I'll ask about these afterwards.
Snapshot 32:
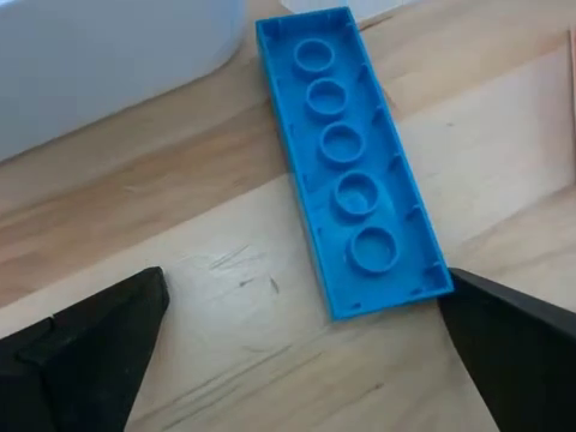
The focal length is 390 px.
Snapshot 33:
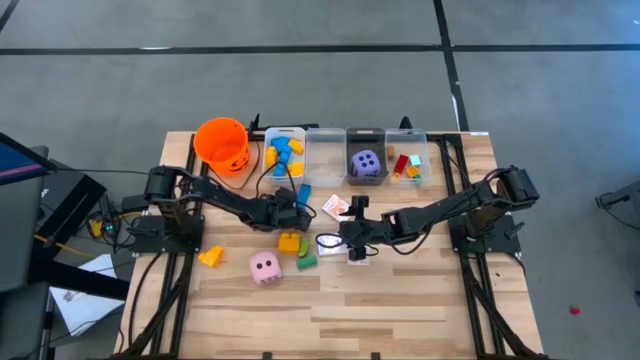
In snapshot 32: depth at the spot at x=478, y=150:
108 mm
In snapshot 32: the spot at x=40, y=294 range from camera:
94 mm
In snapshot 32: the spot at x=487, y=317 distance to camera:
86 mm
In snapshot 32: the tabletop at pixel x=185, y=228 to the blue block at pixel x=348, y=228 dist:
42 mm
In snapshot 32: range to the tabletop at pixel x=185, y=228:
99 mm
